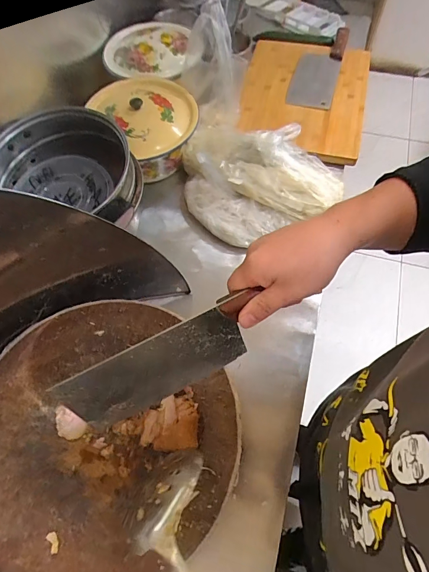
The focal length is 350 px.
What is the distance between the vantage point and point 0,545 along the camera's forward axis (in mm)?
408

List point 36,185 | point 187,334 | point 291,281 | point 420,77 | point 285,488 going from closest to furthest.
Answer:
point 291,281 < point 187,334 < point 285,488 < point 36,185 < point 420,77

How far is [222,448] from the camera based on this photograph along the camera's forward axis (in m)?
0.451

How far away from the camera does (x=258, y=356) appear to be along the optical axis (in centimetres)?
57.1

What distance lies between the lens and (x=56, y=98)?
732mm

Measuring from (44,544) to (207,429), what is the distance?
8.95 inches

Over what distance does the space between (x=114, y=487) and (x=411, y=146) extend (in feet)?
6.937

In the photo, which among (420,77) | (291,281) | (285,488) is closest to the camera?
(291,281)

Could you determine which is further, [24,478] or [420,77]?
[420,77]

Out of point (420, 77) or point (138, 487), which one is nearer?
point (138, 487)

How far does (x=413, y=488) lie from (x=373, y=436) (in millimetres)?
59

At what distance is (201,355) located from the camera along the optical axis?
0.383 meters

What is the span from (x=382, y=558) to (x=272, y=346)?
1.101ft

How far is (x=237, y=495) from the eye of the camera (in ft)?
1.567

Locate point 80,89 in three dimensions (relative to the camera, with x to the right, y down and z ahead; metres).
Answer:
(-0.280, -0.411, 0.739)

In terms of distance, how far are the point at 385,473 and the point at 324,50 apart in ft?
3.133

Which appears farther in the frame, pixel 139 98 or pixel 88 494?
pixel 139 98

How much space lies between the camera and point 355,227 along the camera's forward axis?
308mm

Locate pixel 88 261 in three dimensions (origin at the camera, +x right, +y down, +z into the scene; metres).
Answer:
(-0.180, -0.035, 0.507)

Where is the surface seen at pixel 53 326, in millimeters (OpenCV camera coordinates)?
(-240, 60, 527)

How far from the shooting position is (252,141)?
0.619 meters

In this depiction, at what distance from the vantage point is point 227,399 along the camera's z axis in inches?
18.81

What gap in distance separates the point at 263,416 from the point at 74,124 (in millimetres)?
556
